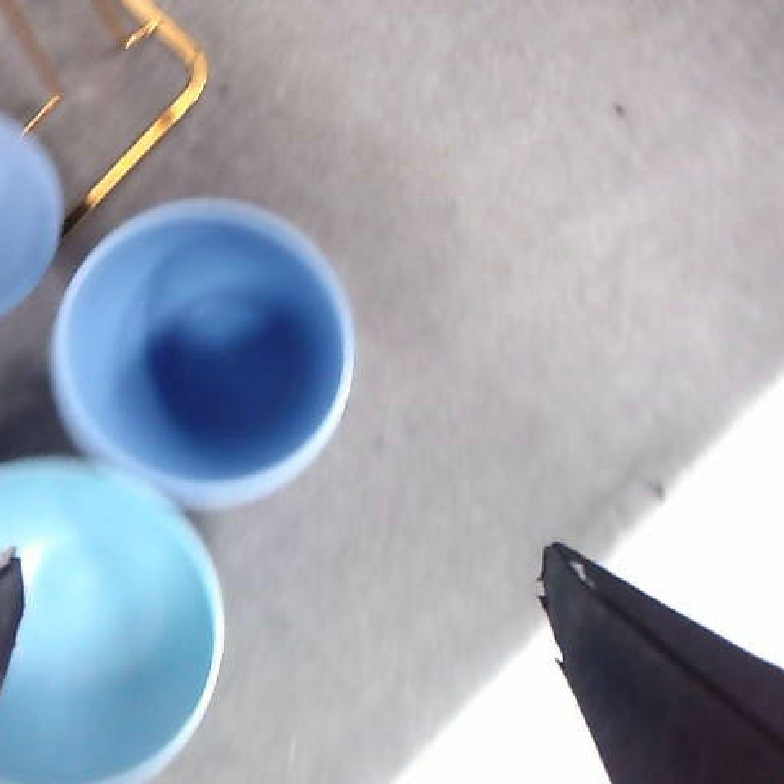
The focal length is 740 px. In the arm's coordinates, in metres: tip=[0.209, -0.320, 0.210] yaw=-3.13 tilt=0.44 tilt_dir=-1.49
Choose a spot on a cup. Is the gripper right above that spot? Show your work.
Cup: pixel (201, 343)
Going straight down, the gripper lands at: (303, 499)
Error right in the image ~ -0.042 m
Error up in the image ~ 0.065 m
Image right, in the arm's axes = (cos(yaw), sin(yaw)) = (cos(-3.13), sin(-3.13)) = (-1.000, -0.012)
Image up, in the arm's axes = (-sin(yaw), cos(yaw)) = (0.012, -1.000)
Move = error right * image right + error up * image up = -0.042 * (-1.000, -0.012) + 0.065 * (0.012, -1.000) = (0.043, -0.064) m
Goal = tip + move = (0.209, -0.320) + (0.043, -0.064) = (0.252, -0.384) m
Length of the move = sqrt(0.043**2 + (-0.064)**2) = 0.077 m
Lined up (within 0.02 m)? 0.077 >= 0.02, so no
